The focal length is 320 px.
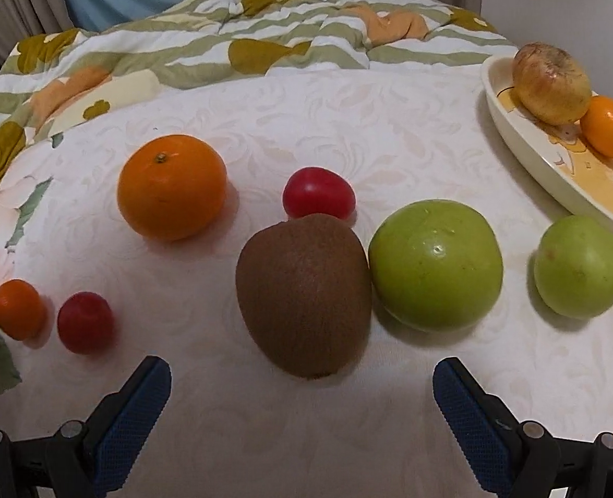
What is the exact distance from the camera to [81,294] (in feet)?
0.417

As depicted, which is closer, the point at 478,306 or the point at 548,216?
the point at 478,306

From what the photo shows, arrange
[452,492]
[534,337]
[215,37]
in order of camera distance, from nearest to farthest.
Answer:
[452,492] < [534,337] < [215,37]

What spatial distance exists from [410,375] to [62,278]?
20.4 cm

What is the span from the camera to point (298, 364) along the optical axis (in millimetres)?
110

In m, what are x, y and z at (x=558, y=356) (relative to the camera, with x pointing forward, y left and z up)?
(0.120, -0.131, -0.052)

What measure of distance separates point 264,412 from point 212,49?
69.5cm

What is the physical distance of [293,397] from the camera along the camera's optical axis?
12.3 centimetres

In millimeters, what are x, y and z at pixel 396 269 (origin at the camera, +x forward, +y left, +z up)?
(106, -30, -7)

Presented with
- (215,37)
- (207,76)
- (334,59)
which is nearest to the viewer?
(334,59)

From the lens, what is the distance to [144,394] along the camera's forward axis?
0.270ft

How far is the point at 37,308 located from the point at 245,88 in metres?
0.218

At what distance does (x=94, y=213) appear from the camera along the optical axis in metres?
0.181

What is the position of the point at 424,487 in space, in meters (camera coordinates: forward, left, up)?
(0.099, -0.050, -0.098)

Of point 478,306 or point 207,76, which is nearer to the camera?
point 478,306

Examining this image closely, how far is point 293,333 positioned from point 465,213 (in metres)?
0.077

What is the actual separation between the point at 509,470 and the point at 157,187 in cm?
16.2

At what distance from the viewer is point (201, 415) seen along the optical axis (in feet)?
0.394

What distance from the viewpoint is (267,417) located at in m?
0.120

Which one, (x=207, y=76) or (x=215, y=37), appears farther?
(x=215, y=37)

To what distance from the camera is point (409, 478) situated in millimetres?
102

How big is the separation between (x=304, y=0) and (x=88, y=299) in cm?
101.0

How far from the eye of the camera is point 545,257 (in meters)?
0.122
